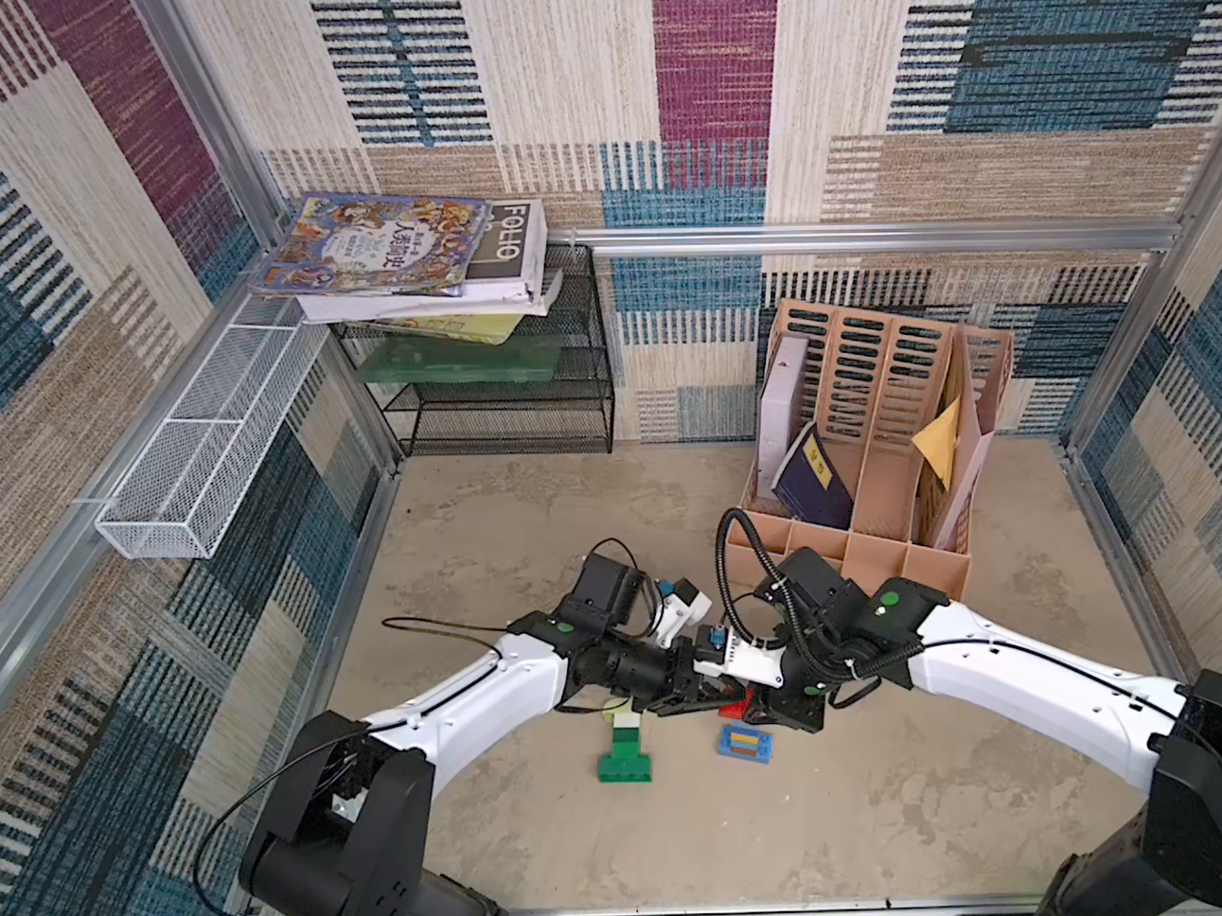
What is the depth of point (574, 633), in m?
0.657
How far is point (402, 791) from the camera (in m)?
0.435
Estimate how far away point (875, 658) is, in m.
0.576
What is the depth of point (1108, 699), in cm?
48.2
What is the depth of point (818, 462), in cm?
105.8
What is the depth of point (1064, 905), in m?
0.636
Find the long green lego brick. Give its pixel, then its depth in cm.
(612, 769), 86.5 cm
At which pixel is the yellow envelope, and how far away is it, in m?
(937, 442), 0.879 m
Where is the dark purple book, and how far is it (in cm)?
(809, 484), 104.3 cm
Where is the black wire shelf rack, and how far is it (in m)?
(446, 392), 1.169 m
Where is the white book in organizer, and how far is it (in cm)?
(784, 395), 99.7 cm
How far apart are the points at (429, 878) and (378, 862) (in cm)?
13.3
